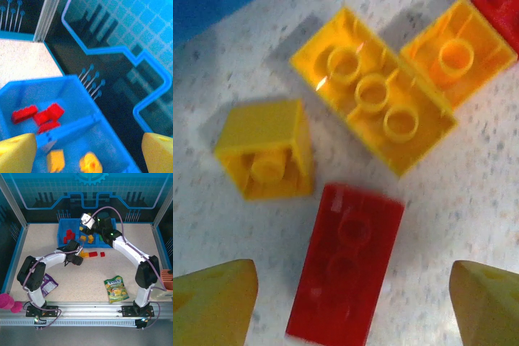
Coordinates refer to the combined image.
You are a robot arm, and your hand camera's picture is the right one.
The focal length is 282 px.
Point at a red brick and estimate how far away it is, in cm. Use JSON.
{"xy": [347, 267], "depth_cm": 11.0}
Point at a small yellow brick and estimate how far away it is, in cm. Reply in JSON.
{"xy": [265, 147], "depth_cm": 10.4}
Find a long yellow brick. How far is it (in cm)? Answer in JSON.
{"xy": [373, 94], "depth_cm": 11.1}
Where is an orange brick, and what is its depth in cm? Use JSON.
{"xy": [456, 54], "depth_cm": 10.8}
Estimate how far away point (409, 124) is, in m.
0.109
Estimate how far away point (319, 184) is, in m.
0.132
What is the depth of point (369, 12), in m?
0.129
